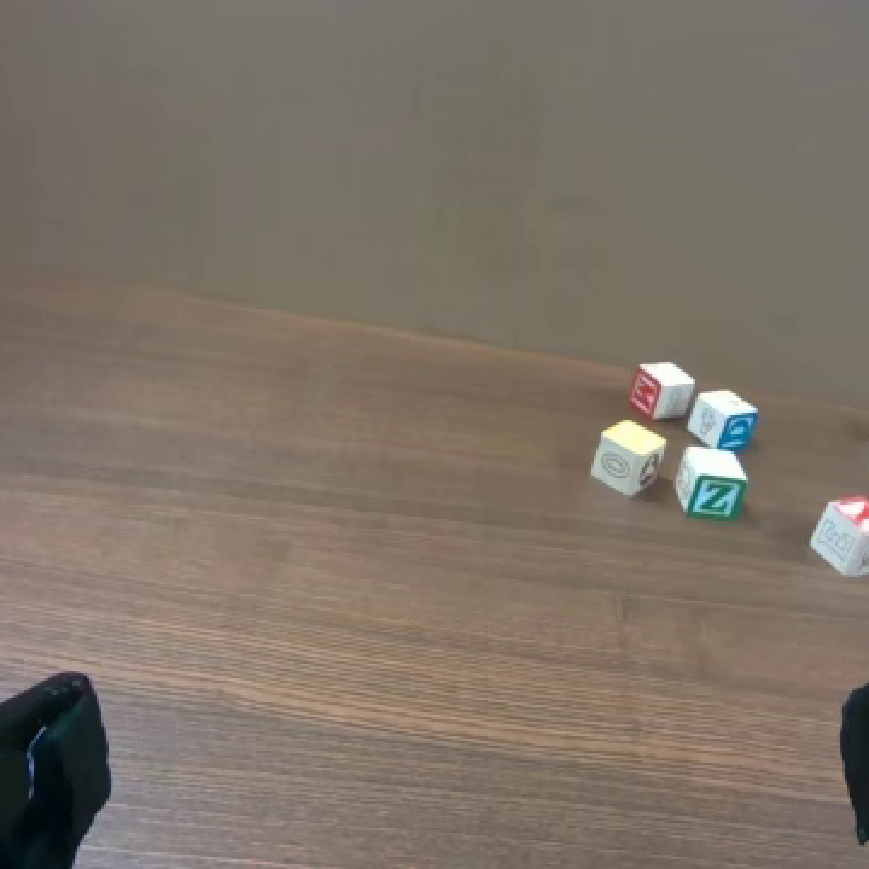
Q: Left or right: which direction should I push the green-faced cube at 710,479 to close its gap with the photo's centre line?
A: left
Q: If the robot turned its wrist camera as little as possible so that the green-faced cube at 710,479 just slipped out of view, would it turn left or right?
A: left
